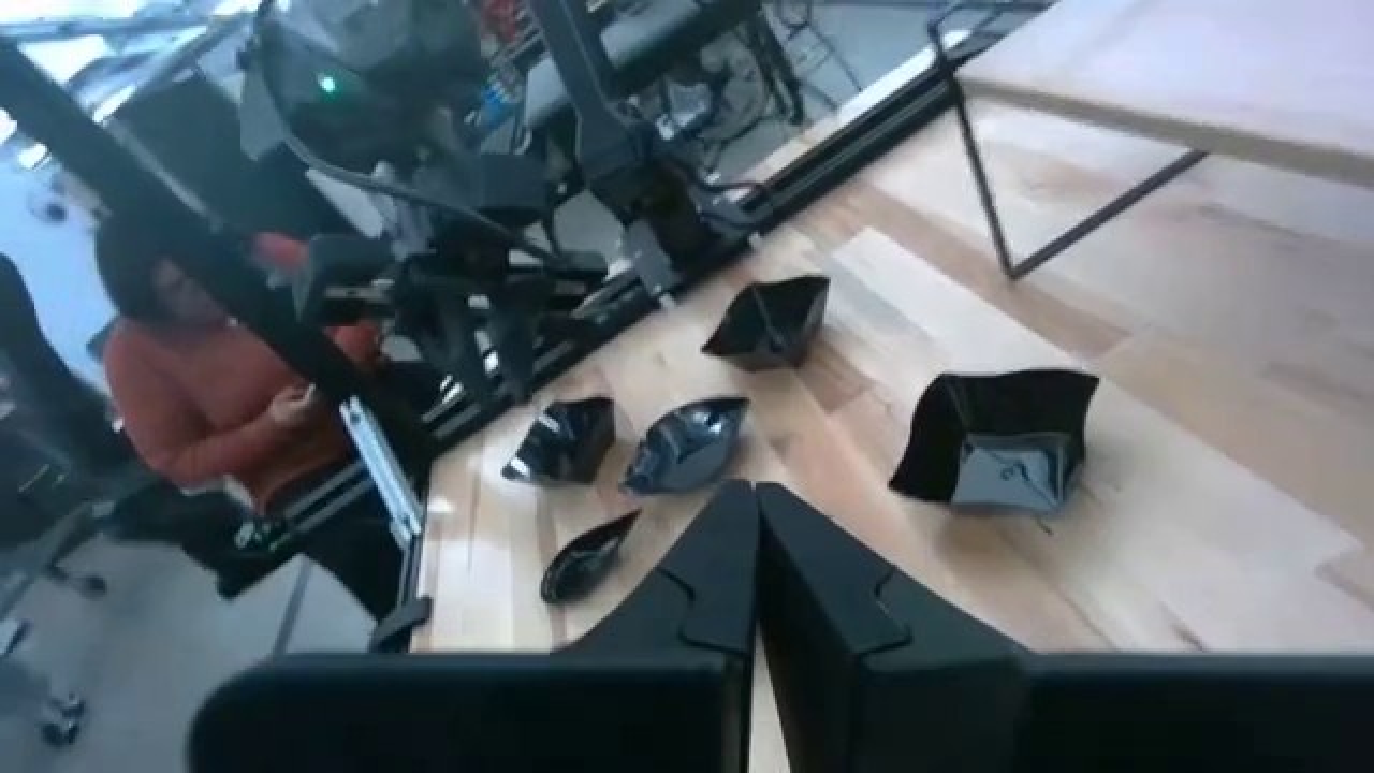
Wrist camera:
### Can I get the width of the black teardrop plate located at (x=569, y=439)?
Around 7.5 cm

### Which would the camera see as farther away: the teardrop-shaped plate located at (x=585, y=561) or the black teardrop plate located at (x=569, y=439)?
The black teardrop plate

